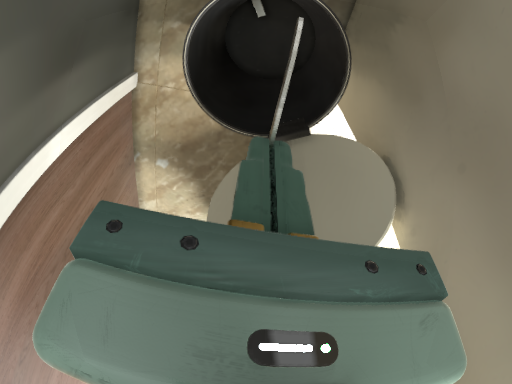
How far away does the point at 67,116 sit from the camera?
41.2 centimetres

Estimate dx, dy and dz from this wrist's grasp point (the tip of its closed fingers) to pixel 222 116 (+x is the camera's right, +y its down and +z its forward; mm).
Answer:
(-63, -103, 254)

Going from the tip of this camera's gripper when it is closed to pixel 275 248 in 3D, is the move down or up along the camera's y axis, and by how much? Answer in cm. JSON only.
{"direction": "down", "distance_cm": 3.8}

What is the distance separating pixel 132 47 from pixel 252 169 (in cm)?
72.2

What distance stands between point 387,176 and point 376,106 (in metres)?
0.144

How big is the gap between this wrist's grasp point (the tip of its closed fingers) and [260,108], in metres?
0.364

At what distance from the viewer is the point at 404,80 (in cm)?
28.3

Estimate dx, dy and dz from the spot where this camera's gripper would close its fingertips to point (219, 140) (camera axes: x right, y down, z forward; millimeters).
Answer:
(-128, -147, 666)

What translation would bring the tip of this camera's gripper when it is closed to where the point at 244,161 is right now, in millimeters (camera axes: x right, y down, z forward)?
(-12, 9, -33)

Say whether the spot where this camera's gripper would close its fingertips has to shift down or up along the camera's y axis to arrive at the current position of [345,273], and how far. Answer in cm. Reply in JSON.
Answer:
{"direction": "down", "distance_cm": 4.5}

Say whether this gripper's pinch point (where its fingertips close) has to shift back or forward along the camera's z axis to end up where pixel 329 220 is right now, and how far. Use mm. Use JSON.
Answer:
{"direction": "forward", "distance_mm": 117}

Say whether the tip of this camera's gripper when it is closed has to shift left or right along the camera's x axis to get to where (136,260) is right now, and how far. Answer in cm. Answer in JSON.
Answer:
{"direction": "left", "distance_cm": 3.5}

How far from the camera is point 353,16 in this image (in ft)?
1.628

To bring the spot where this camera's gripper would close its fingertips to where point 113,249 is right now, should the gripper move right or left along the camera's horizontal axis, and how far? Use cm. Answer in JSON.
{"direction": "left", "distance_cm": 4.1}

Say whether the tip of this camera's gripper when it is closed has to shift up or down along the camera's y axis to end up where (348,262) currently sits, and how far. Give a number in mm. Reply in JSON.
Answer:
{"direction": "down", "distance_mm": 43}

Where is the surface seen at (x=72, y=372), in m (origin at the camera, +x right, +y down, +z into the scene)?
(-0.035, 0.034, 0.030)

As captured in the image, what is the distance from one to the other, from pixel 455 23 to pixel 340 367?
0.337 meters

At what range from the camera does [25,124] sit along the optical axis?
29.2cm

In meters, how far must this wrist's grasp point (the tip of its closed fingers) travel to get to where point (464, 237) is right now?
0.179

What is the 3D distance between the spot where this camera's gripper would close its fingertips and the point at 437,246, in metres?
0.182
